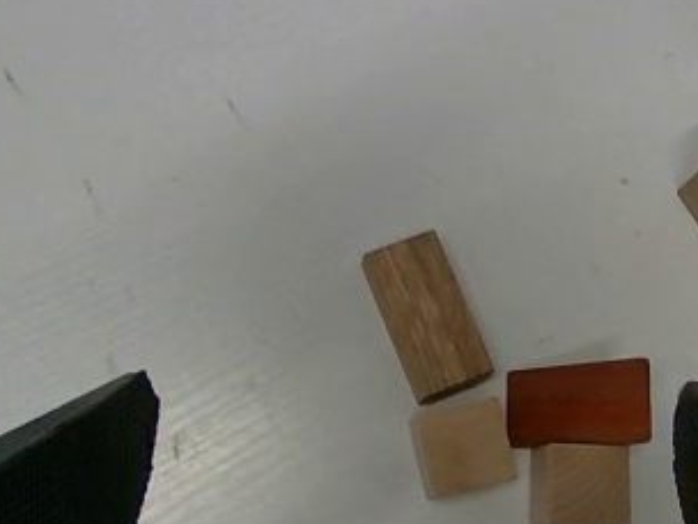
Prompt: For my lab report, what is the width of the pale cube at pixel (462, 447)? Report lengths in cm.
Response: A grasp on the pale cube at pixel (462, 447) requires a jaw opening of about 3.3 centimeters.

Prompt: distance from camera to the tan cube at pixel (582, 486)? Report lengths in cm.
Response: The tan cube at pixel (582, 486) has a depth from the camera of 31.2 centimeters.

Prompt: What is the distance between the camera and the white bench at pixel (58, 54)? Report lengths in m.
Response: Measured from the camera, the white bench at pixel (58, 54) is 0.356 meters away.

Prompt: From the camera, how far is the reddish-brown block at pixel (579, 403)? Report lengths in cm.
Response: The distance between the lens and the reddish-brown block at pixel (579, 403) is 32.5 centimeters.

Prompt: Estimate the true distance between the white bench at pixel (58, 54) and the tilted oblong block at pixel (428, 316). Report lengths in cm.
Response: The white bench at pixel (58, 54) and the tilted oblong block at pixel (428, 316) are 18.2 centimeters apart.

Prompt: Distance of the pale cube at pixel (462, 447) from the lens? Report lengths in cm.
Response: The pale cube at pixel (462, 447) is at a depth of 31.1 centimeters.

